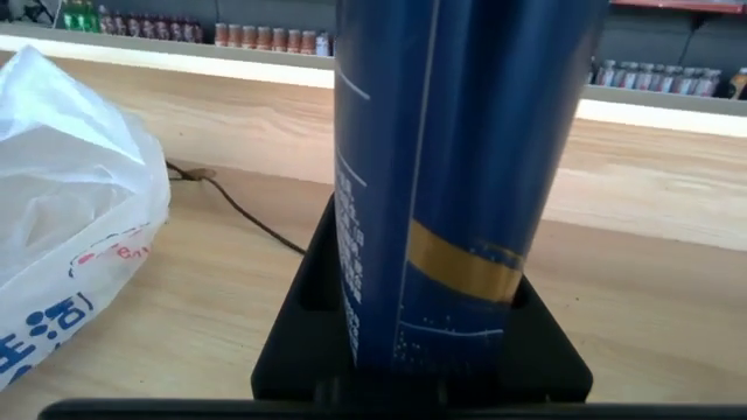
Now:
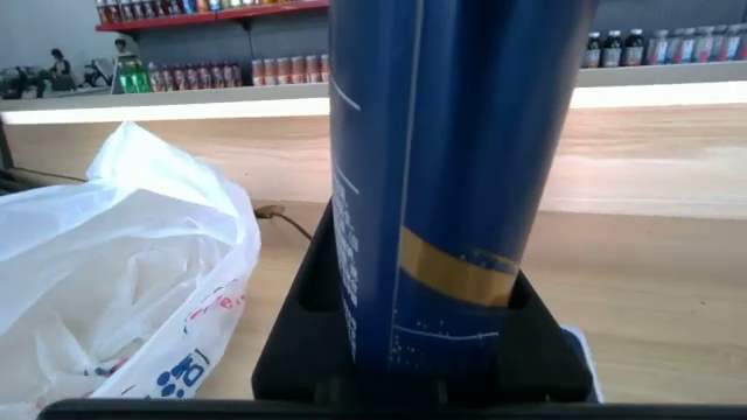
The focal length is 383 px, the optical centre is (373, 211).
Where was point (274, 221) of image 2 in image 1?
[203, 184]
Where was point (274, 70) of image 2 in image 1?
[239, 37]
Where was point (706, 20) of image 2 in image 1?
[649, 59]
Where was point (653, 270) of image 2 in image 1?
[543, 266]
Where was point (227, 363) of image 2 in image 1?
[116, 313]
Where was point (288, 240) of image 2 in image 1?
[213, 205]
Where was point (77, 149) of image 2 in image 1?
out of view
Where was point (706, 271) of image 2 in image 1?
[587, 272]
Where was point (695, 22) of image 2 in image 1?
[639, 59]
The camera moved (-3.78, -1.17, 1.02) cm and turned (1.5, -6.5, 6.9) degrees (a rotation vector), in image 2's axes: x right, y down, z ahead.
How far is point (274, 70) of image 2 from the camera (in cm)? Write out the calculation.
In image 1: (239, 37)
Lens distortion: small
Corrected for the turn = (239, 37) rotated by (-1.5, 6.5, -6.9) degrees = (269, 69)
Shift in x = 269 - 274 = -5 px, too small to triangulate
Depth by eye: about 193.4 cm
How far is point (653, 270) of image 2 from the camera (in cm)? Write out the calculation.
In image 1: (543, 266)
Lens distortion: small
Corrected for the turn = (543, 266) rotated by (-1.5, 6.5, -6.9) degrees = (605, 255)
Shift in x = 605 - 653 = -48 px
Pixels from centre = 605 - 373 = 232 px
Depth = (focal length * move right - pixels from centre * move ahead) / shift = (383 * (-3.78) - 232 * 1.02) / (-48) = (-1447.74 - 236.64) / (-48) = -1684.38 / (-48) = 35.1 cm
